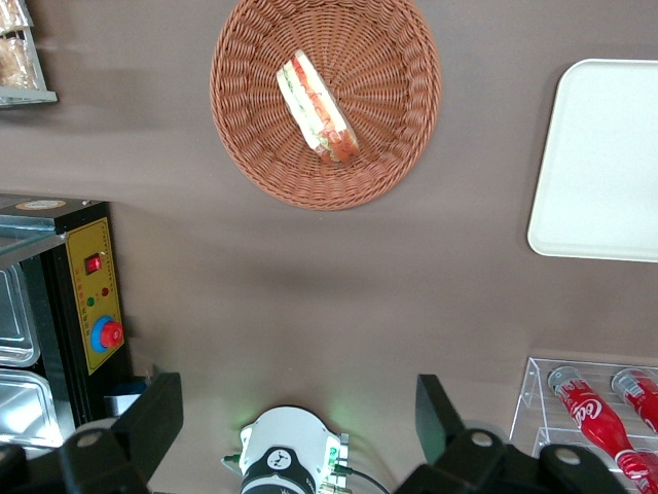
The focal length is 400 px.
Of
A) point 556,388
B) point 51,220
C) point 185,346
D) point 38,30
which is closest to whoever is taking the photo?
point 51,220

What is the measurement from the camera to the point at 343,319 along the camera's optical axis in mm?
663

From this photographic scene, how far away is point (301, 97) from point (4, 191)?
52.3 centimetres

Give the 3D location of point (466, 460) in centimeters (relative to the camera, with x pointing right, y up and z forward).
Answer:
(3.3, -5.0, 9.6)

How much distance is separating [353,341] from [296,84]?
0.410 metres

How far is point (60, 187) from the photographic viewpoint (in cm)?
62.9

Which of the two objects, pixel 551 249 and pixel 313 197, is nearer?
pixel 313 197

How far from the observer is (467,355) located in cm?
66.6

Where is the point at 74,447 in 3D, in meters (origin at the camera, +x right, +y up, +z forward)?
(-0.066, -0.050, 0.101)

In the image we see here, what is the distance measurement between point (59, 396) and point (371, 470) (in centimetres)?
55.8

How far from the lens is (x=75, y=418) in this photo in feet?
2.013

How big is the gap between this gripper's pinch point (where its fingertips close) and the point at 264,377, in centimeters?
58.8

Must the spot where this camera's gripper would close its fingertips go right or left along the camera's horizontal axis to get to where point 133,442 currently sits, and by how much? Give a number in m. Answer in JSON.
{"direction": "left", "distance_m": 0.045}

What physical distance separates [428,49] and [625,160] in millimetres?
318

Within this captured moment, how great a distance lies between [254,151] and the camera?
558 mm

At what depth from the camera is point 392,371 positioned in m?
0.689

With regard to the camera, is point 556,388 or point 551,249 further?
point 556,388

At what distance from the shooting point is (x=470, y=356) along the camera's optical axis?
0.666 metres

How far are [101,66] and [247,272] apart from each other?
0.362 m

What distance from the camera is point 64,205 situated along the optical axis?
0.578 metres

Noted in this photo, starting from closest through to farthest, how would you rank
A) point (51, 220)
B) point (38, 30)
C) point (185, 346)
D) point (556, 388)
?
point (51, 220)
point (38, 30)
point (556, 388)
point (185, 346)

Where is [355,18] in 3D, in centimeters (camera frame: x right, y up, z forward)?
(3.0, 29.9, 50.7)

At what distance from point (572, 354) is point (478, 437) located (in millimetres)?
662

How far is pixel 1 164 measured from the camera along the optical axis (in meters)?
0.624

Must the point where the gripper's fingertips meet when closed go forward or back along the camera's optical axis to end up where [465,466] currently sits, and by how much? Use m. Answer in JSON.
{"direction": "back", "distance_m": 0.070}

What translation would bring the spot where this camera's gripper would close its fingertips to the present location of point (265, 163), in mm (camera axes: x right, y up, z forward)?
(-81, 178, 399)

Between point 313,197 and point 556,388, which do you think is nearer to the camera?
point 313,197
